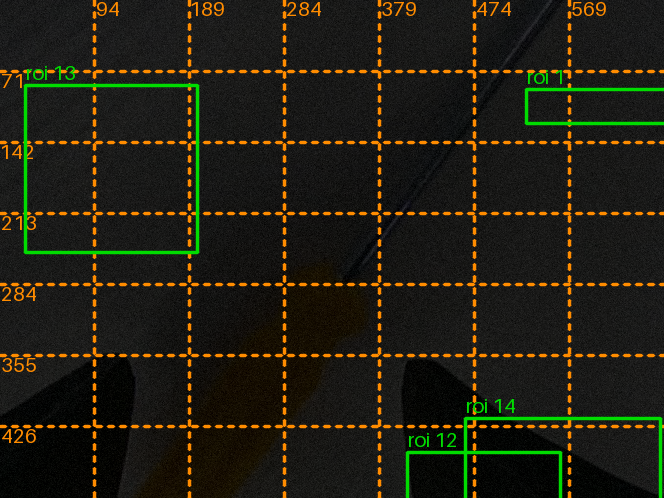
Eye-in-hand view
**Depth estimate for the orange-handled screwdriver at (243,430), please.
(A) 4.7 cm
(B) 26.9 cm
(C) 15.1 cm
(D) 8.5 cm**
C

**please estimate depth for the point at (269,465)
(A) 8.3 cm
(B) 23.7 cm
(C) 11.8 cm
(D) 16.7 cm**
D

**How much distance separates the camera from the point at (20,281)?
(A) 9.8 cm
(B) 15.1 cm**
B

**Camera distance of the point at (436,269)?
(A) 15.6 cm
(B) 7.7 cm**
A

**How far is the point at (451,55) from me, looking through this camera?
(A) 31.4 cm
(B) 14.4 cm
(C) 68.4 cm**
B

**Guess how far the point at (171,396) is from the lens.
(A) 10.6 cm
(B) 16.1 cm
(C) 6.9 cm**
B

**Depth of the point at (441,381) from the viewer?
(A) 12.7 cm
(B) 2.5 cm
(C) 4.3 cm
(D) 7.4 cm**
A

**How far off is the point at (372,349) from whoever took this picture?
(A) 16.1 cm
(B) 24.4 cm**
A

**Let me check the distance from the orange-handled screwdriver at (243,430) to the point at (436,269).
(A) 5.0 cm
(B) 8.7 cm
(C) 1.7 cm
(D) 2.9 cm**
A

